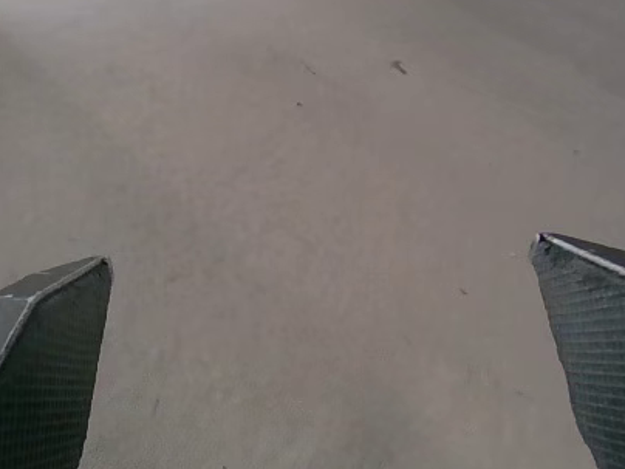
1. Need depth of the spot at pixel 268,454 from the camera. Round it.
0.13 m
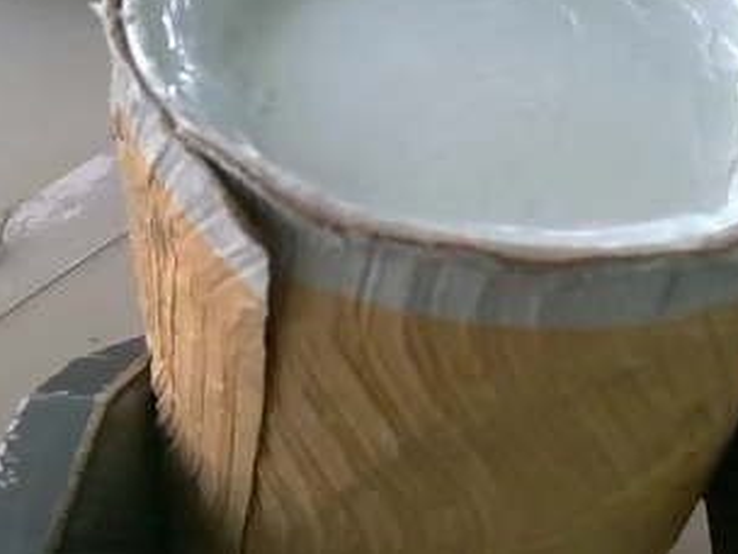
2. Need depth of the spot at pixel 171,215 from the camera. Round it.
0.06 m
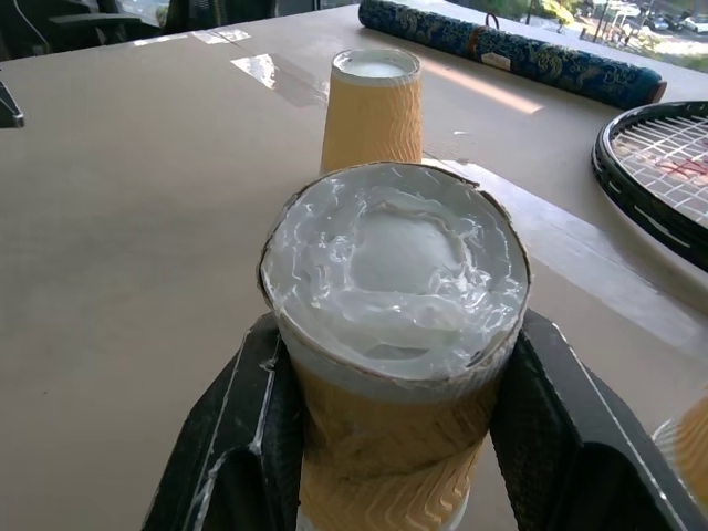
3. Need depth of the spot at pixel 580,237 from the camera. Round it.
0.26 m
